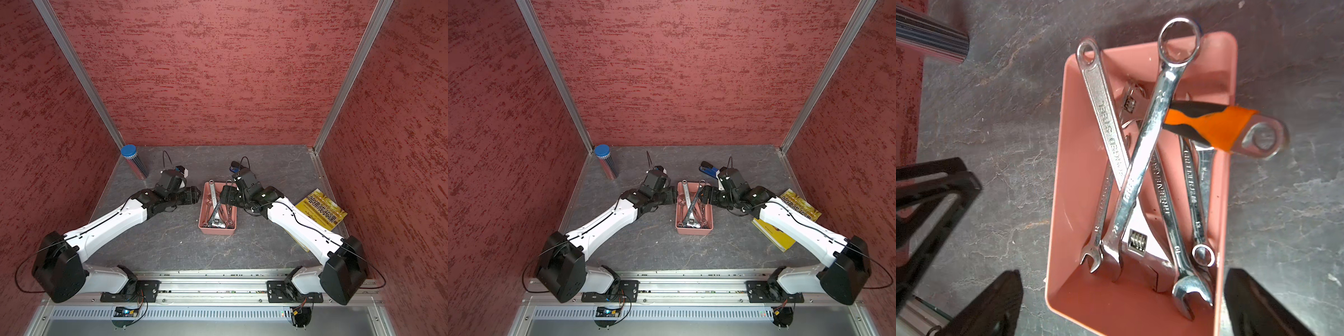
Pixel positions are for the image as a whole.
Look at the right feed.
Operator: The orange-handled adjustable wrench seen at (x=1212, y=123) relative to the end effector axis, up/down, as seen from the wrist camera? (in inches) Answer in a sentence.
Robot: Nudge it 1.2 inches up.
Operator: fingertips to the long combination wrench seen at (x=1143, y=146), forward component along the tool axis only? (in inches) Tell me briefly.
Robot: 5.2 inches.
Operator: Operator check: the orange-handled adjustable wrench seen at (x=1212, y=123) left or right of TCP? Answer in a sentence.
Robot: I'm going with right.
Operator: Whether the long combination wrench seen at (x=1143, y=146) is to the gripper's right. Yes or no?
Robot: yes
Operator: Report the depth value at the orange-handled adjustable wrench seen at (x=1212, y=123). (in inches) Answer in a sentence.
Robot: That's 6.3 inches.
